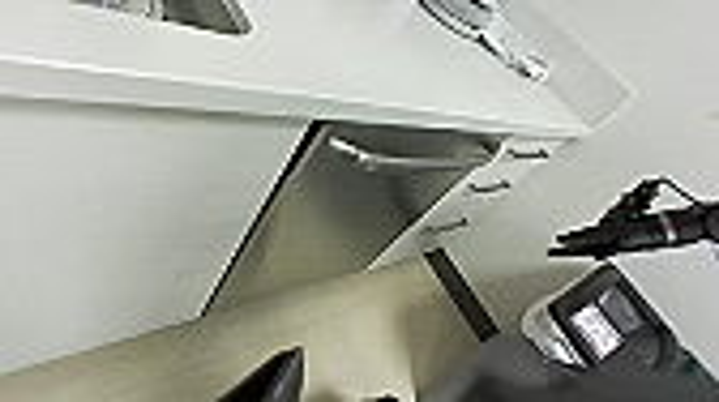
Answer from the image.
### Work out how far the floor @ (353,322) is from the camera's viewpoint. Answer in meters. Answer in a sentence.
From the viewpoint of this photo, the floor @ (353,322) is 1.424 m away.

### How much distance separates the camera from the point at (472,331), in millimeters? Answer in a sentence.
Looking through the camera, the point at (472,331) is about 1715 mm away.

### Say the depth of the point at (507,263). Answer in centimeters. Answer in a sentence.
The distance from the camera to the point at (507,263) is 158.4 cm.

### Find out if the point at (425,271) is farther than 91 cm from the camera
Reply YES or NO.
YES

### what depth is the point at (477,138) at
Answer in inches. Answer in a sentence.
The z-distance from the camera to the point at (477,138) is 36.5 in.

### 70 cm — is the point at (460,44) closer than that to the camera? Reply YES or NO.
NO

